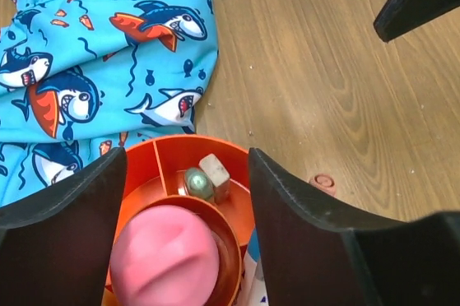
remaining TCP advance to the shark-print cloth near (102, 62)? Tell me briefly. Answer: Around 0.15 m to go.
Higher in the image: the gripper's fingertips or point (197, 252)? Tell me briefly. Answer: In the image, the gripper's fingertips appear higher than point (197, 252).
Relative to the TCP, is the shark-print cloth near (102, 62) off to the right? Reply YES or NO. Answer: NO
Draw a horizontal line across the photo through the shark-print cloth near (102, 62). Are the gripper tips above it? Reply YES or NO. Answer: NO.
